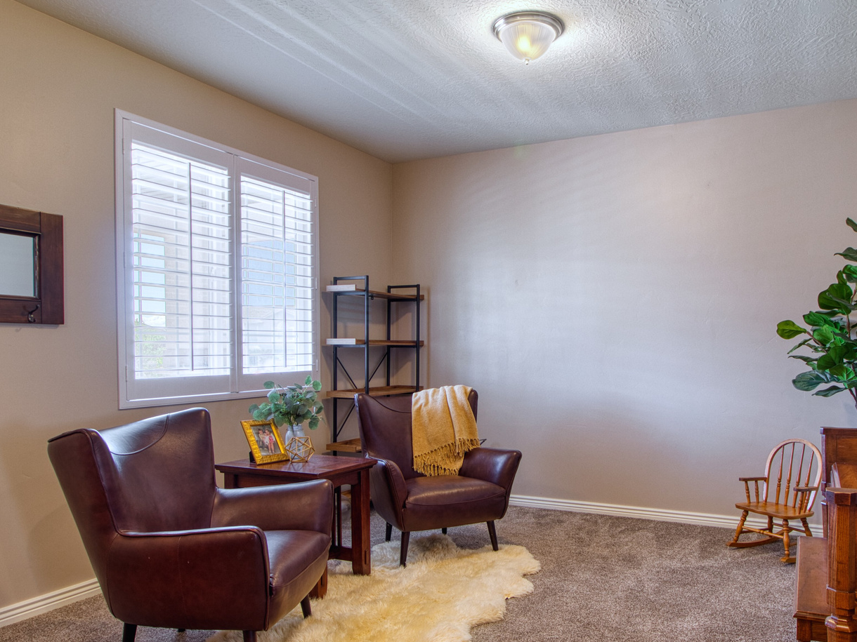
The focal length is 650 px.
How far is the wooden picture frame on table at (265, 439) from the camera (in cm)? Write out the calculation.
Endpoints: (257, 420), (271, 462)
Physical span ≈ 24.4 cm
Span in pixels = √((271 − 257)² + (462 − 420)²) = 44 px
Distance = focal length × physical span / span in pixels = 650 × 24.4 / 44 = 360.5 cm
